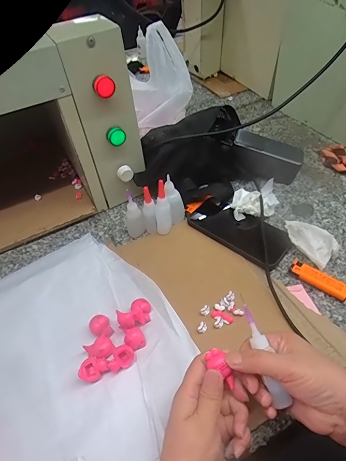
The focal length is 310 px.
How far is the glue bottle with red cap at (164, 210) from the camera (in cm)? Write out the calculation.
Edge pixels: (159, 179), (165, 234)
Physical span: about 9.0 cm
Span in the image = sqrt((165 - 159)^2 + (234 - 179)^2) = 55 px
Distance = focal length * physical span / span in the image = 310 * 9.0 / 55 = 50.7 cm
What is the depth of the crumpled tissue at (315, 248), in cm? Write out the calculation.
Edge pixels: (286, 220), (328, 261)
Physical span: about 9.2 cm
Span in the image = sqrt((328 - 286)^2 + (261 - 220)^2) = 59 px
Distance = focal length * physical span / span in the image = 310 * 9.2 / 59 = 48.3 cm
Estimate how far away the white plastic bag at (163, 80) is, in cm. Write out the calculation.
Edge pixels: (152, 23), (170, 124)
Physical span: about 22.2 cm
Span in the image = sqrt((170 - 152)^2 + (124 - 23)^2) = 103 px
Distance = focal length * physical span / span in the image = 310 * 22.2 / 103 = 66.8 cm
